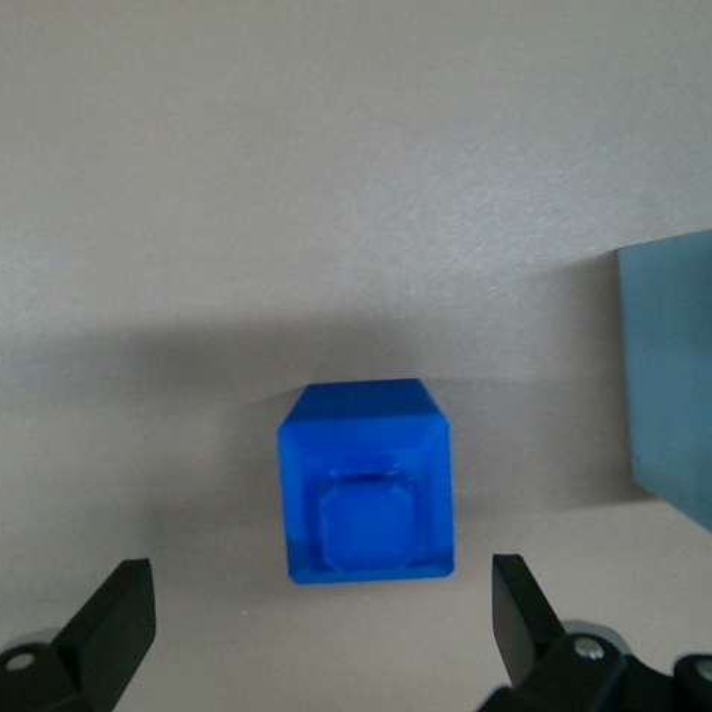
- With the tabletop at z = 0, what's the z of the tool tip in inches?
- 2.6 inches.
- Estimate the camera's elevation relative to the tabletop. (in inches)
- 8.5 inches.
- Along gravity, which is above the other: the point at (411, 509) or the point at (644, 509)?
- The point at (411, 509).
